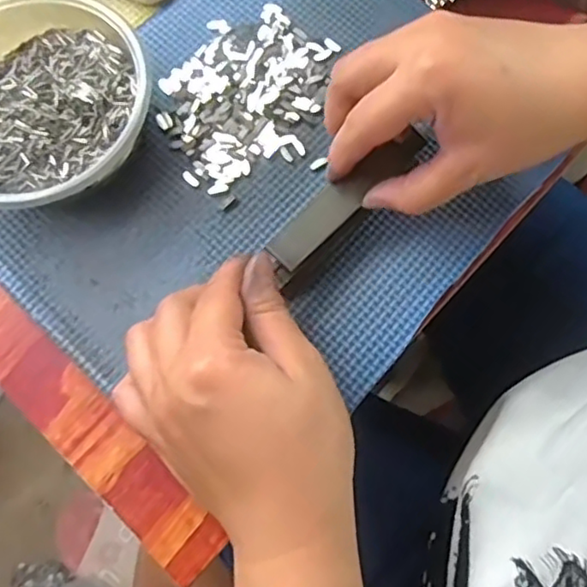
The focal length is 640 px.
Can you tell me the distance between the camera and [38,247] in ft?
1.13

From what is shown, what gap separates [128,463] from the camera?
325 millimetres

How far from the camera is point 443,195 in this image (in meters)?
0.29

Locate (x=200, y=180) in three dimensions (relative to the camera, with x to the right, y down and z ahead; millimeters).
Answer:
(-49, -60, 342)

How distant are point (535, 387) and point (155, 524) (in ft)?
0.73

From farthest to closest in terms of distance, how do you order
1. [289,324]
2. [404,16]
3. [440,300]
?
1. [404,16]
2. [440,300]
3. [289,324]

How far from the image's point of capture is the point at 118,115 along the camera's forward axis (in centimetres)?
32.7

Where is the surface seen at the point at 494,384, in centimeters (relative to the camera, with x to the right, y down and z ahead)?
(15.6, 7.0, 49.4)

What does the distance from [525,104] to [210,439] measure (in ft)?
0.60

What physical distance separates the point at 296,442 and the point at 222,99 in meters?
0.19

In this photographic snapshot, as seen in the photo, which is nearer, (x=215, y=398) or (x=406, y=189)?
(x=215, y=398)

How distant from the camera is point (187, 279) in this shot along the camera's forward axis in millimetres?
333

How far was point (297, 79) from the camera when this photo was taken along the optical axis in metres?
0.35

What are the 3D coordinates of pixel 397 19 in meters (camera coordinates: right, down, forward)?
(0.060, -0.160, 0.359)

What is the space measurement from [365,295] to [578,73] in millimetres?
144

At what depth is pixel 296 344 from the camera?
276 mm

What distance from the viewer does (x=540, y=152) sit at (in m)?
0.26

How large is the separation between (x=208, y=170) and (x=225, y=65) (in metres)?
0.06

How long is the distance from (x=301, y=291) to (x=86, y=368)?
0.362 ft

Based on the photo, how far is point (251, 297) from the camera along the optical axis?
29.0cm

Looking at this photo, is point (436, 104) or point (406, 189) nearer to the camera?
point (436, 104)

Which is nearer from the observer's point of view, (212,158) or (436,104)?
(436,104)

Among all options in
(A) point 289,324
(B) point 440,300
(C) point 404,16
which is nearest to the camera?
(A) point 289,324
